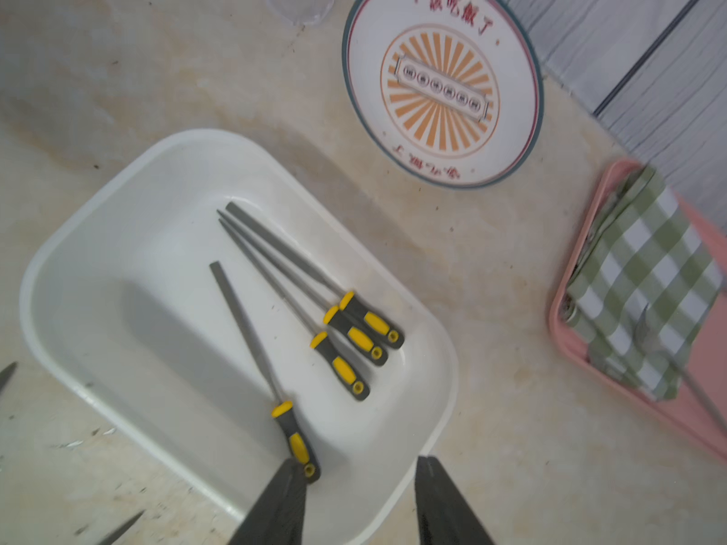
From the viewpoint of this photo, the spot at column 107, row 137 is 0.233 m away.
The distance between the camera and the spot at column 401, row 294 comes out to 0.205 m.
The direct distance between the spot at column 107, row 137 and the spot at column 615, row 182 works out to 0.474 m.
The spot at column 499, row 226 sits 0.302 m from the camera.
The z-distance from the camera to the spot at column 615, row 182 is 0.331 m.
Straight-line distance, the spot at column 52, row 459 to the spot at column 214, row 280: 0.152 m.
